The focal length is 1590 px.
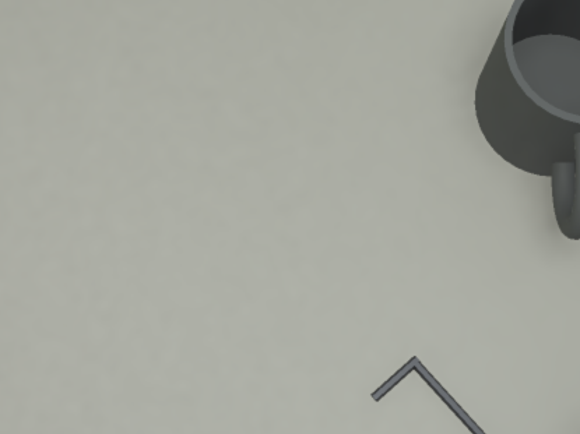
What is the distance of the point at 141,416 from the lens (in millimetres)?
674

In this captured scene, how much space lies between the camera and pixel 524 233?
0.69 m

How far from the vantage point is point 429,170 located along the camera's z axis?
0.70 m

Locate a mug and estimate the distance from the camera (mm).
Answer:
[579, 67], 705 mm

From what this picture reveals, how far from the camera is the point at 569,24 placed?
693 mm

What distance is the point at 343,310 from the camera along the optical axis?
2.248 ft

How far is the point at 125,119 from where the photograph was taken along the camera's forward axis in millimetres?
701

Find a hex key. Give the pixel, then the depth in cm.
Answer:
[453,406], 67.4 cm
